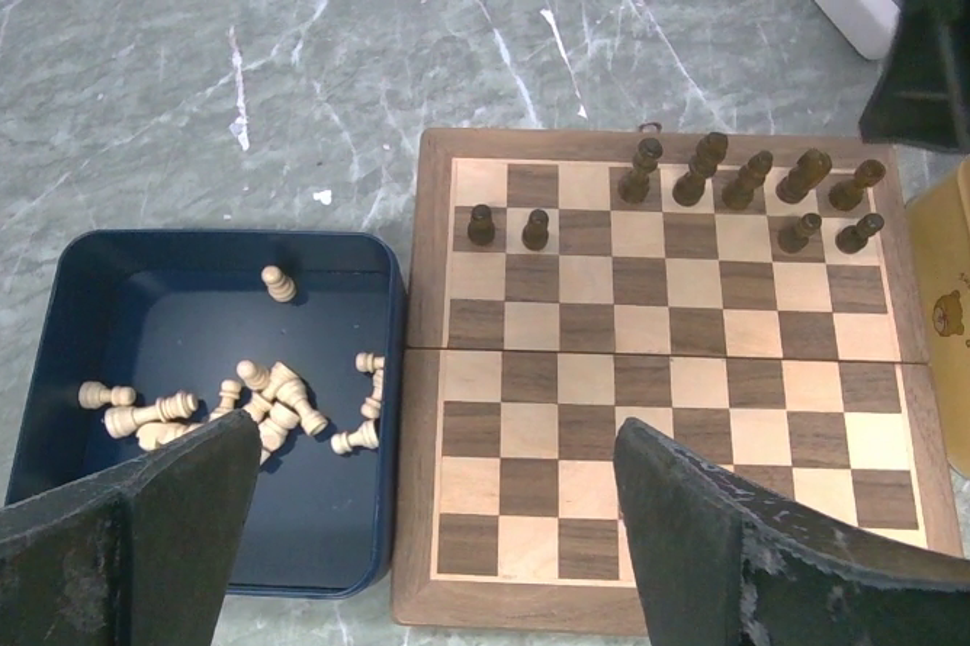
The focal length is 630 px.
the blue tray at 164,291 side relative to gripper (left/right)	left
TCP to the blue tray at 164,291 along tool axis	192 millimeters
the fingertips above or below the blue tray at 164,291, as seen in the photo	below
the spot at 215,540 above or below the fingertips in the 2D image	below
